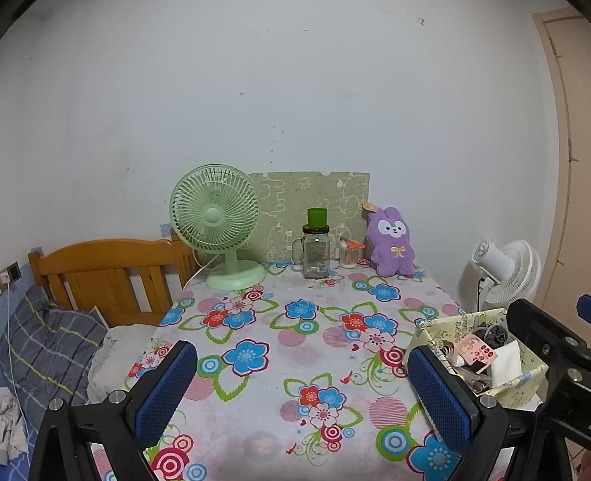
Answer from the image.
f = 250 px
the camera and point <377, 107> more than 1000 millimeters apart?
no
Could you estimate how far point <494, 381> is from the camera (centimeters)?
23.6 centimeters
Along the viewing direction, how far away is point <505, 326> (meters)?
0.312 meters
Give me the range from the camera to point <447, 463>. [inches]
7.0 inches
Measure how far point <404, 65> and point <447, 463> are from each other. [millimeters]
1011 millimeters
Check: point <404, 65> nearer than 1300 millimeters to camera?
yes
